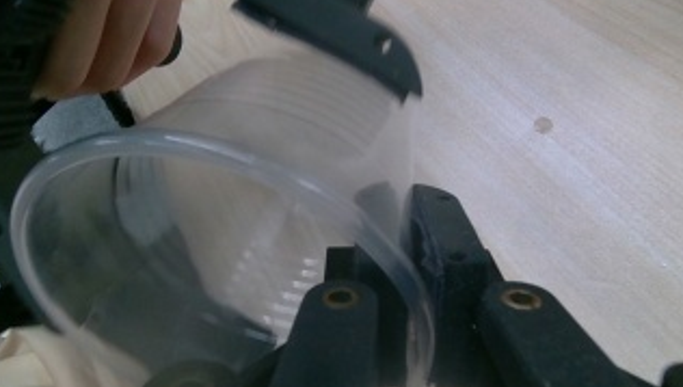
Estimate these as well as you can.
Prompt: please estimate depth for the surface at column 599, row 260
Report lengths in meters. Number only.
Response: 0.142

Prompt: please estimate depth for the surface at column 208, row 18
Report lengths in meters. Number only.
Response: 0.294

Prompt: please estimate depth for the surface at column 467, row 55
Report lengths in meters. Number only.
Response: 0.192

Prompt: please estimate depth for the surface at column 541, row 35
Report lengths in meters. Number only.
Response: 0.179

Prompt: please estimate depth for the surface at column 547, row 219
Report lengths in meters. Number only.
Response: 0.153

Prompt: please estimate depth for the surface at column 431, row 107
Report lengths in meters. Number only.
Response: 0.191

